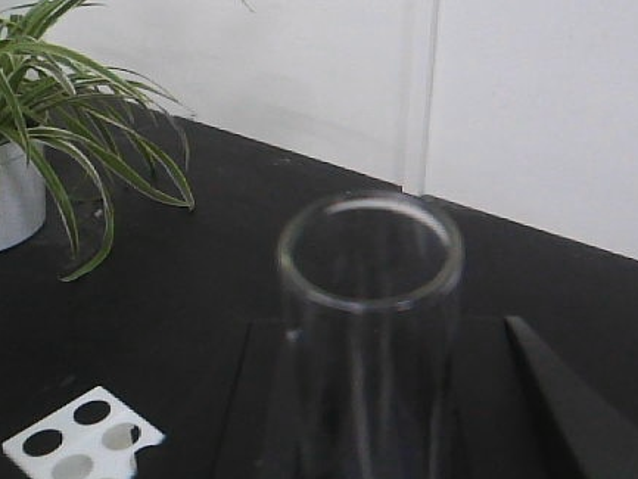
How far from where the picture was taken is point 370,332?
0.288 ft

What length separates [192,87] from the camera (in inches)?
44.50

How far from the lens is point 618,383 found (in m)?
0.654

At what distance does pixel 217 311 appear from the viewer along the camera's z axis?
0.745 m

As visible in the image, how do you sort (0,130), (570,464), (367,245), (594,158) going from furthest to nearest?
(594,158) > (0,130) > (367,245) > (570,464)

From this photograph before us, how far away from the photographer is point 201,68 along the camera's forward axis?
110.1cm

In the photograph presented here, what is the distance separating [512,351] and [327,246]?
31mm

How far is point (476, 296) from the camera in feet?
2.509

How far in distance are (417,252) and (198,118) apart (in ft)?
3.578

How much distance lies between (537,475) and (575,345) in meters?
0.658

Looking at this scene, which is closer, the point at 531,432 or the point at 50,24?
the point at 531,432

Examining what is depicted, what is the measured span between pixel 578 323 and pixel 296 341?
689 mm

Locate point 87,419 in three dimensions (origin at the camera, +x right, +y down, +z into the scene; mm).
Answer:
(-154, 120, 520)

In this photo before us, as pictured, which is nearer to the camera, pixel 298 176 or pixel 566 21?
pixel 566 21

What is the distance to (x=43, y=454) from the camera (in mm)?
500

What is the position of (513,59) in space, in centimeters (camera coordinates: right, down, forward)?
(22.2, -20.5, 80.6)

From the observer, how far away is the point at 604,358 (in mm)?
683

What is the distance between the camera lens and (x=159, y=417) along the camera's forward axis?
62.4 cm

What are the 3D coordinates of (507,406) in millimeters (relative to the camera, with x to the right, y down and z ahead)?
(25, 22, 96)

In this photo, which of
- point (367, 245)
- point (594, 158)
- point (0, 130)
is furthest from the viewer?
point (594, 158)

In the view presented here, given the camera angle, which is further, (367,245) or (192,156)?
(192,156)

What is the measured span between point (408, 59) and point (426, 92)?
1.81 inches
